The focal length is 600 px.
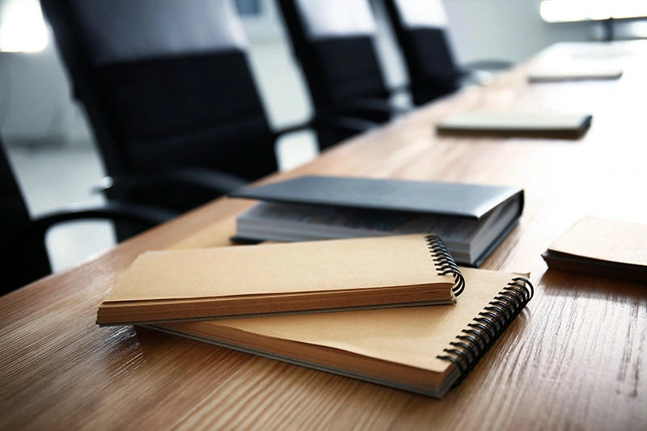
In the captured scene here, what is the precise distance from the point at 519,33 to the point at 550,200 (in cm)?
413

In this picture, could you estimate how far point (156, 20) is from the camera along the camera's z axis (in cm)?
125

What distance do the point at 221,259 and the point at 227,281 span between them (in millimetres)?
55

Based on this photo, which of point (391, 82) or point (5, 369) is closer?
point (5, 369)

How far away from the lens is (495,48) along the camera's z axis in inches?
181

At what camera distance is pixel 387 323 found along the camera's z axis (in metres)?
0.42

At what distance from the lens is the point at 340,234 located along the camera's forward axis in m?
0.60

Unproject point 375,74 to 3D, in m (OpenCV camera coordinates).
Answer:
(0.18, -0.49, 2.07)

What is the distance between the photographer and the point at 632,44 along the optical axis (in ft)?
8.59

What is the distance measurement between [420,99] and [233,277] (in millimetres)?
2016

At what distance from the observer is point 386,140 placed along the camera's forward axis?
1.17 meters

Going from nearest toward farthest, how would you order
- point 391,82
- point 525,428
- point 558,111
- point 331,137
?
1. point 525,428
2. point 558,111
3. point 331,137
4. point 391,82

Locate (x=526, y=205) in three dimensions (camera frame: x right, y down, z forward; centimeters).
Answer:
(24, -1, 71)

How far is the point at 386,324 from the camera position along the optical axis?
418 millimetres

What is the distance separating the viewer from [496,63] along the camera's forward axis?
8.85 feet

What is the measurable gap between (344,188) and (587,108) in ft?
2.80

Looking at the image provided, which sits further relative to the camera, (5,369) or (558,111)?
(558,111)

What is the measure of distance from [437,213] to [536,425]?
230 millimetres

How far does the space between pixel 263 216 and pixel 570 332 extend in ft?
1.11

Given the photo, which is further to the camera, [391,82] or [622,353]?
[391,82]

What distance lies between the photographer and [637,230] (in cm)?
56

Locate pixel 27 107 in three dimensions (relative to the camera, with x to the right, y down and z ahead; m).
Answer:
(-2.45, -0.90, 4.95)

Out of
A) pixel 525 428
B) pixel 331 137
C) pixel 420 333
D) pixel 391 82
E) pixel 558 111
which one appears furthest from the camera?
pixel 391 82
